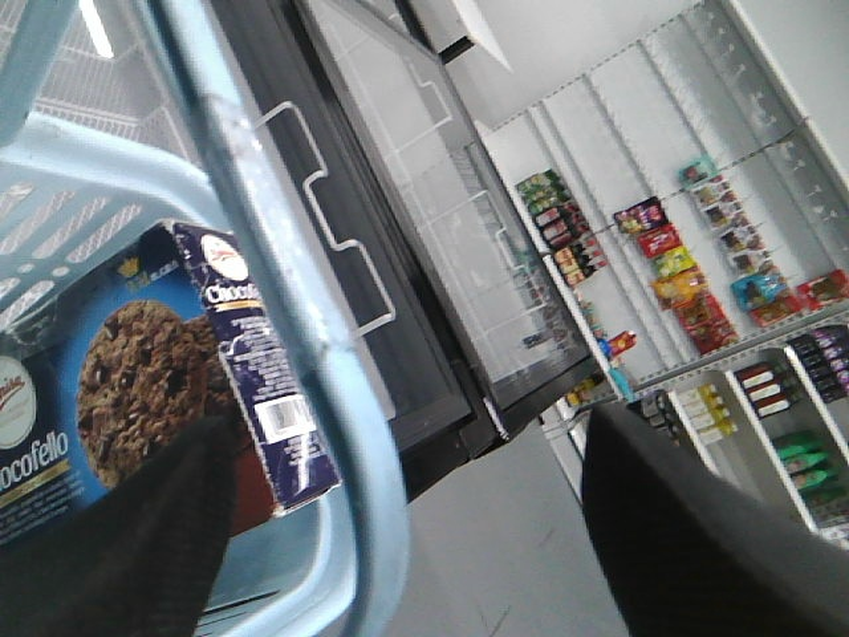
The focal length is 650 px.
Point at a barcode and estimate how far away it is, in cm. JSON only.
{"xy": [284, 418], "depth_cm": 24.8}
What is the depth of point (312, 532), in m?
0.262
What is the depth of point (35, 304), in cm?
30.3
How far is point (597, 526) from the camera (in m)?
0.117
